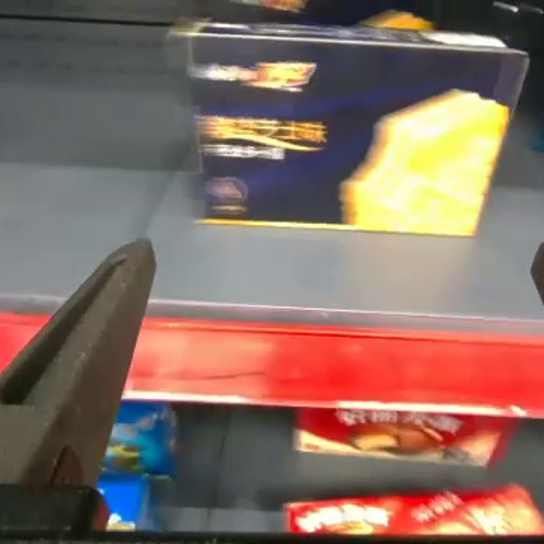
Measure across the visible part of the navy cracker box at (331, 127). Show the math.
Actual size: about 17.6 cm
Opposite edges: (197, 120), (503, 136)
Size in the image = sqrt((503 - 197)^2 + (136 - 120)^2) = 306 px
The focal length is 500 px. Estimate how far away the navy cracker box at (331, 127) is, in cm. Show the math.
Distance = focal length * actual size / size in the image = 500 * 17.6 / 306 = 28.8 cm
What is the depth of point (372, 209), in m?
0.314
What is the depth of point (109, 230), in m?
0.301
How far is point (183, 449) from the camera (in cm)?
64.0
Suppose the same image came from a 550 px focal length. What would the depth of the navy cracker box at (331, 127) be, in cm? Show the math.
Distance = focal length * actual size / size in the image = 550 * 17.6 / 306 = 31.6 cm
